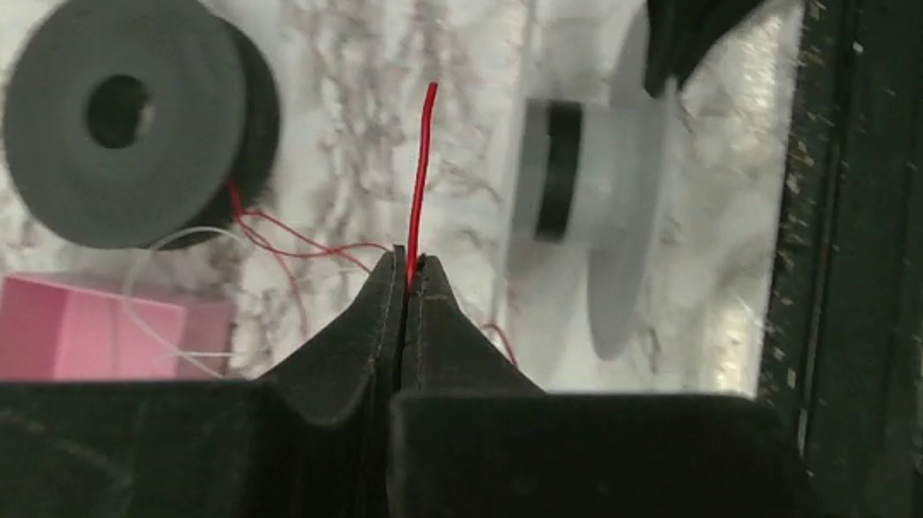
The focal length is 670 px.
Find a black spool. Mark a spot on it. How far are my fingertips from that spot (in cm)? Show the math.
Where the fingertips would meet: pixel (412, 273), depth ~ 14.9 cm
Black spool: pixel (142, 103), depth ~ 52.9 cm
Forward = object depth - fingertip depth = 52.9 - 14.9 = 38.0 cm
Right of the fingertips ~ -23.1 cm
Down from the fingertips ~ -8.7 cm
Total distance = sqrt(forward**2 + right**2 + down**2) = sqrt(38.0**2 + (-23.1)**2 + (-8.7)**2) = 45.3 cm
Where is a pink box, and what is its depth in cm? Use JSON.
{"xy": [63, 326], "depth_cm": 53.9}
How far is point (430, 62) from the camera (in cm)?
51.0
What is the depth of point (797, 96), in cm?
46.4
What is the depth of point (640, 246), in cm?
30.6
